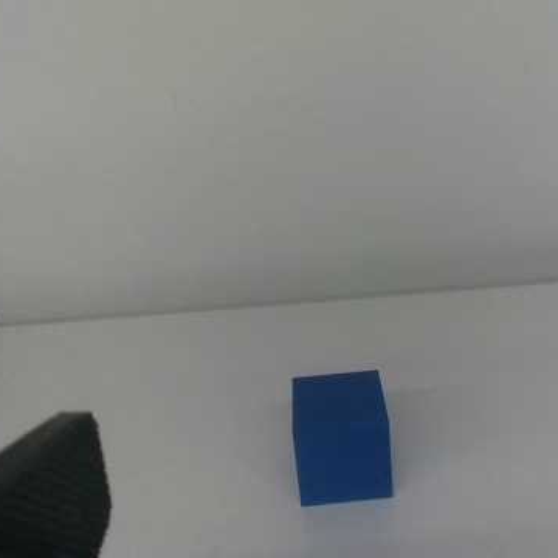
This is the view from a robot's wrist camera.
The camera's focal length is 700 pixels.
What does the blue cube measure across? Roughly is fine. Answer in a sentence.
The span of the blue cube from edge to edge is 5 centimeters.
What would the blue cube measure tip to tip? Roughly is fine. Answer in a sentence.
At its longest, the blue cube measures roughly 7 centimeters.
